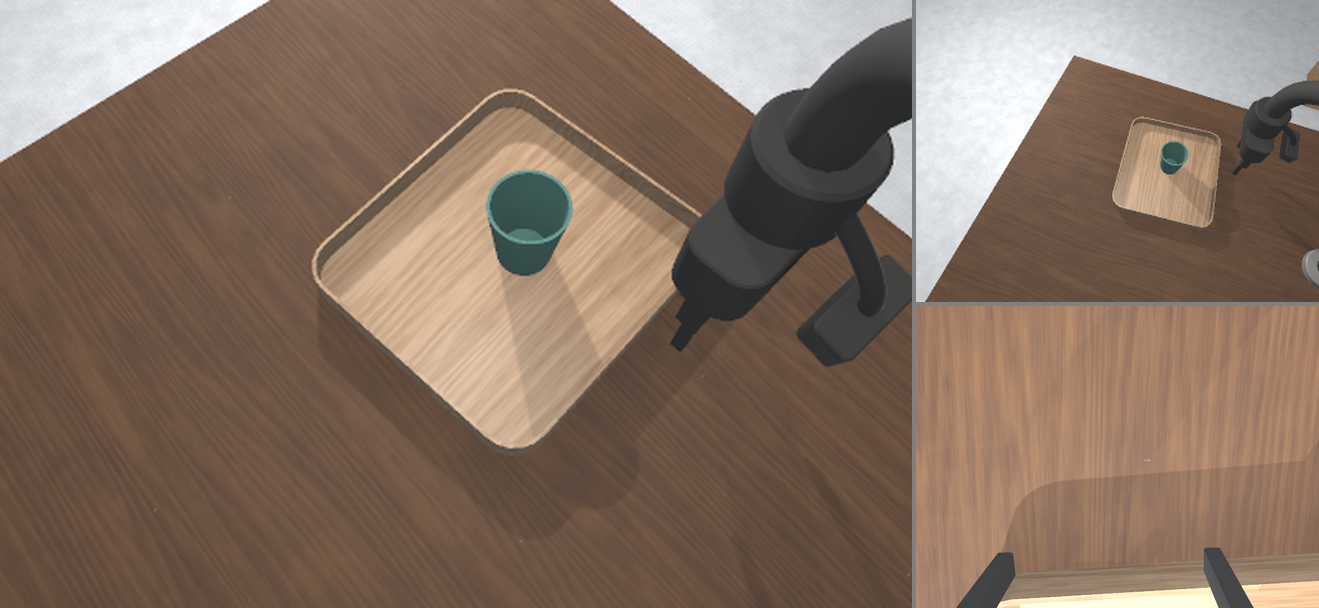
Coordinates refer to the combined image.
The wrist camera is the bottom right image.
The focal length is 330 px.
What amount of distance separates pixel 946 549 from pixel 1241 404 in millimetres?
189

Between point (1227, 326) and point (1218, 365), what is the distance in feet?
0.063

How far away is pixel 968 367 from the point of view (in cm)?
17.8

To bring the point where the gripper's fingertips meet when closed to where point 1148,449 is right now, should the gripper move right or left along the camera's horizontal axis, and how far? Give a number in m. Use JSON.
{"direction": "right", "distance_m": 0.021}

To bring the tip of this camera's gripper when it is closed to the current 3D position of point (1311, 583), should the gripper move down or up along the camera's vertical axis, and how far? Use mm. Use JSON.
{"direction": "down", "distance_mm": 21}

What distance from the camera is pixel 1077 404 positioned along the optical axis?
17.9cm

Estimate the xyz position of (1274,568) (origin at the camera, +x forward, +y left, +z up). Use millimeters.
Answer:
(178, -84, -59)

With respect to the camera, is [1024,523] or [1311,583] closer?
[1311,583]

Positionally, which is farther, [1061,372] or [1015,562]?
[1015,562]

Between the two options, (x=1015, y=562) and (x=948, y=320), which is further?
(x=1015, y=562)

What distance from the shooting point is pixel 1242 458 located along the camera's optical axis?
0.594ft

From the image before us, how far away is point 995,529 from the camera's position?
0.196 meters

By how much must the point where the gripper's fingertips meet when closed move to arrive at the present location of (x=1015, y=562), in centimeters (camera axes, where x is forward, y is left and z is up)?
(6.6, 5.7, -2.2)

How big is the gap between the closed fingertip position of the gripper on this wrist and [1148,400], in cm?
8.7

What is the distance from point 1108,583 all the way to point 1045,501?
0.058 m

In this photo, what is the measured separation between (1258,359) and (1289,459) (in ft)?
0.184

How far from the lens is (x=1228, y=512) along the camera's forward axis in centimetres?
18.7

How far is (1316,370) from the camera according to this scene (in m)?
0.170

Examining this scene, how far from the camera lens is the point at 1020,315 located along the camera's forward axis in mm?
172

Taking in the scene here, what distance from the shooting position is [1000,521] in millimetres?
195

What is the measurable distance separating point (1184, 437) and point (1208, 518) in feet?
0.159

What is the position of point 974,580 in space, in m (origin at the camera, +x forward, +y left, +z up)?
(0.203, 0.087, -0.076)

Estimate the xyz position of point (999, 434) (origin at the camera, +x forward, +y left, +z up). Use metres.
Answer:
(0.185, 0.065, 0.012)

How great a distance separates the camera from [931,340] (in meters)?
0.177

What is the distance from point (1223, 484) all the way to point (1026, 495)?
0.111 meters
